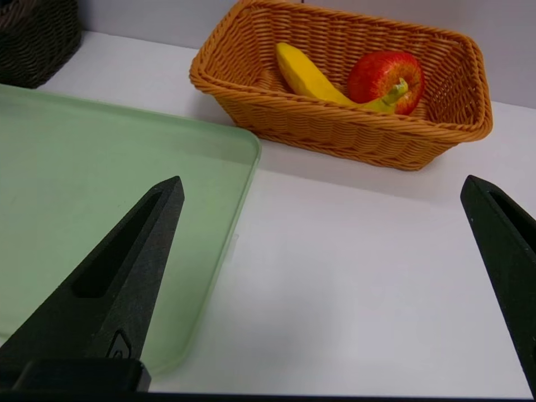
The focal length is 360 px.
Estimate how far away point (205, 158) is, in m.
0.400
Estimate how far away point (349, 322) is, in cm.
29.8
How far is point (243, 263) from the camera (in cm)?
32.6
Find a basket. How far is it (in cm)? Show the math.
Location: (343, 128)
Edge pixels: (197, 53), (492, 114)
Span in pixels = √((492 - 197)² + (114 - 53)²) = 301 px
Actual span ≈ 29.7 cm
Distance = focal length · actual span / span in pixels = 360 · 29.7 / 301 = 35.5 cm
